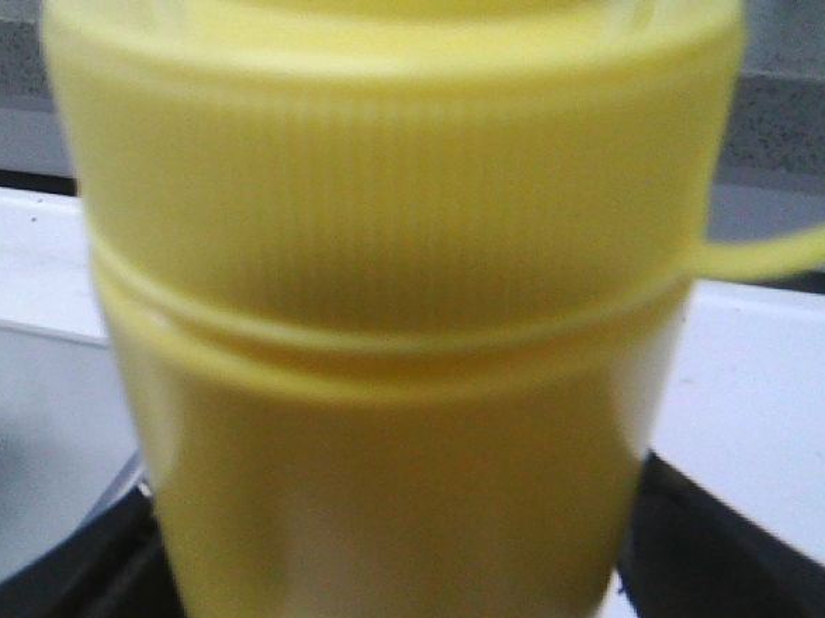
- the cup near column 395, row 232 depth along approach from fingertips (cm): 3.4
